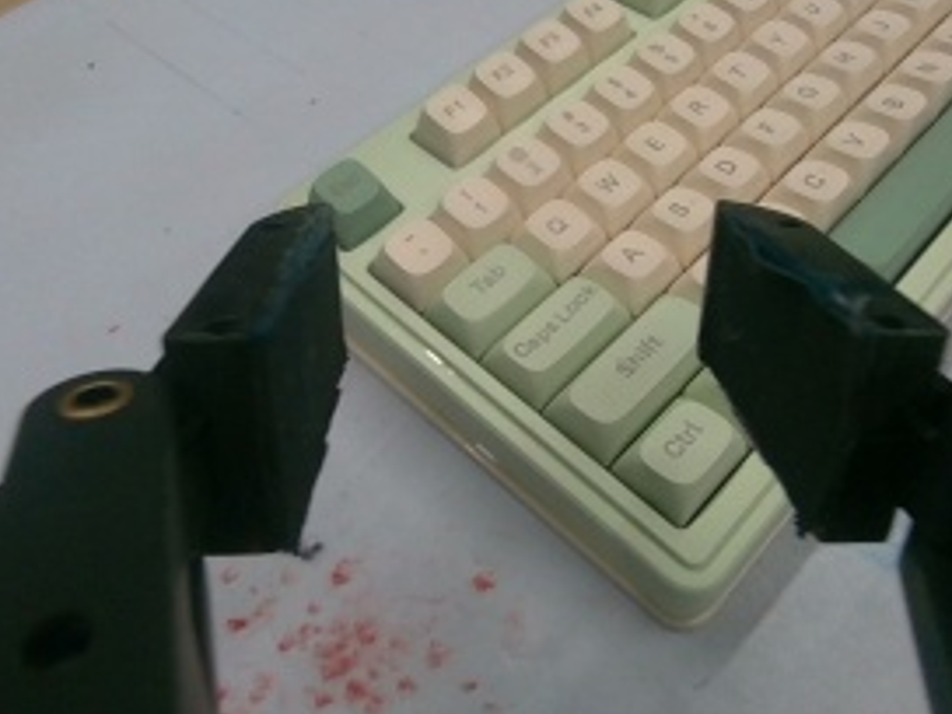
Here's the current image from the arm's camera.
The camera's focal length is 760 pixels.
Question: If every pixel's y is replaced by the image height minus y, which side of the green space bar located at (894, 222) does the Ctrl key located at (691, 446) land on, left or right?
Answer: left

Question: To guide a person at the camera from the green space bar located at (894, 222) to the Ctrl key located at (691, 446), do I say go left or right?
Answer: left

